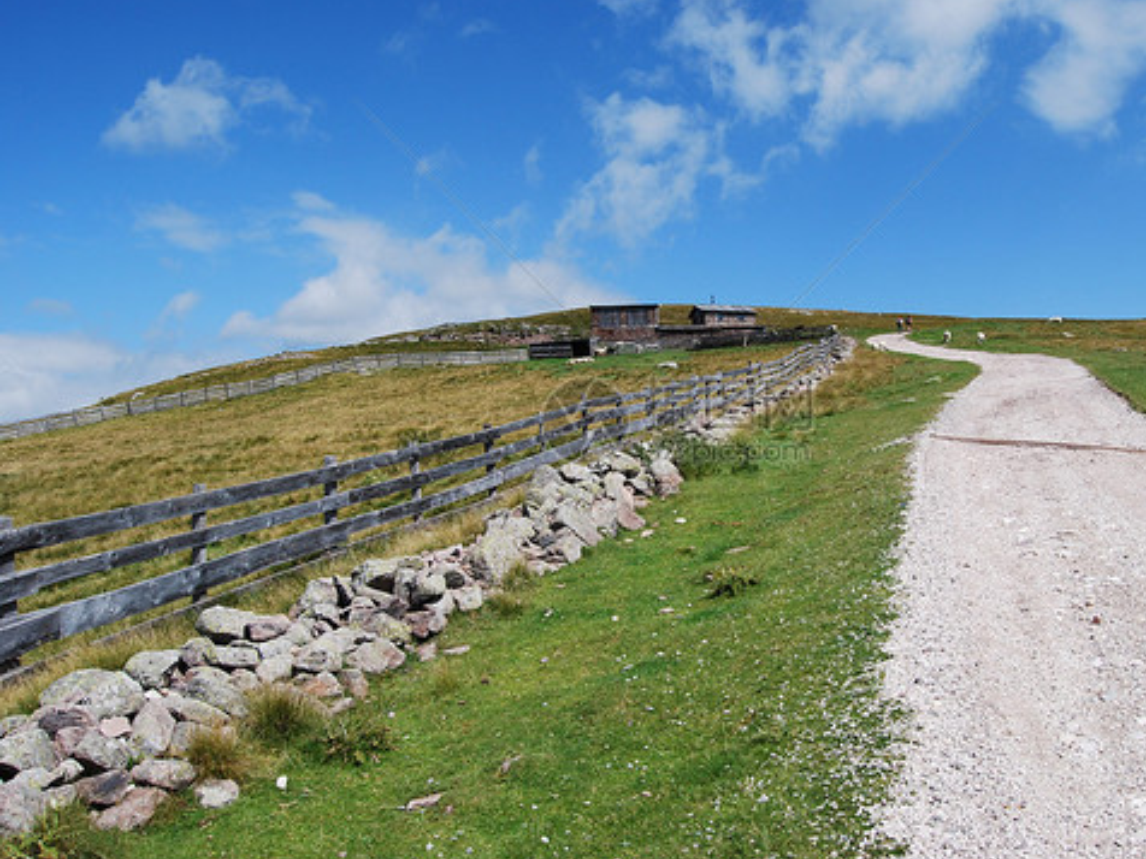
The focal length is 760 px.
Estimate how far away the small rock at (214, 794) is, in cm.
624.0
